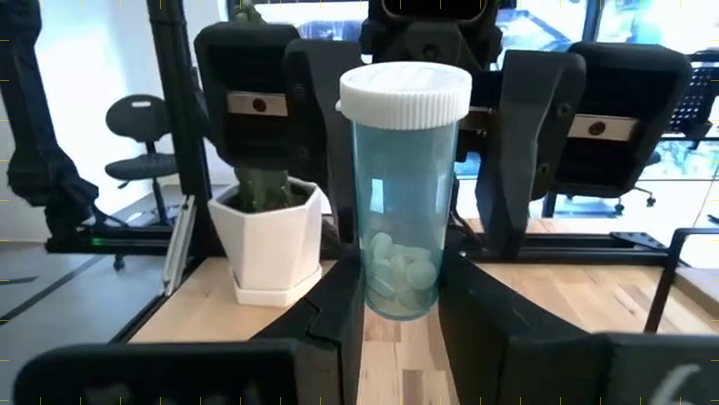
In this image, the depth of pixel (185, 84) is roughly 20.0 inches.
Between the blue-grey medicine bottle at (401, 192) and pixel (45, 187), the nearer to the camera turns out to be the blue-grey medicine bottle at (401, 192).
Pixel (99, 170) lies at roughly 107.4 inches from the camera.
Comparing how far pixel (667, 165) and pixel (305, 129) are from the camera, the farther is pixel (667, 165).
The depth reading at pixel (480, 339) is 2.7 inches.
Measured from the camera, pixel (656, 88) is 5.5 inches away.
